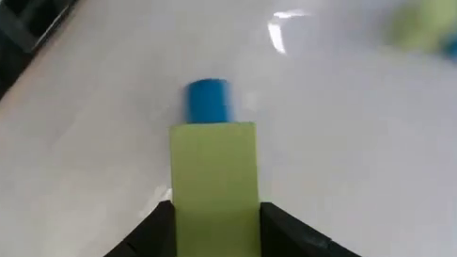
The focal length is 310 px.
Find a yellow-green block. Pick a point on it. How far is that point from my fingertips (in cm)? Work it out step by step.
Where the fingertips would meet: at (223, 219), depth: about 10.9 cm
Yellow-green block: at (215, 212), depth: about 10.0 cm
Forward = object depth - fingertip depth = 10.0 - 10.9 = -0.9 cm
Right of the fingertips: about -0.3 cm
Down from the fingertips: about -0.4 cm
Total distance = sqrt(forward^2 + right^2 + down^2) = sqrt((-0.9)^2 + (-0.3)^2 + (-0.4)^2) = 1.0 cm
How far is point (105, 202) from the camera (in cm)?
21.3
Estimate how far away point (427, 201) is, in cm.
21.9
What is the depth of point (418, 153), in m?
0.224
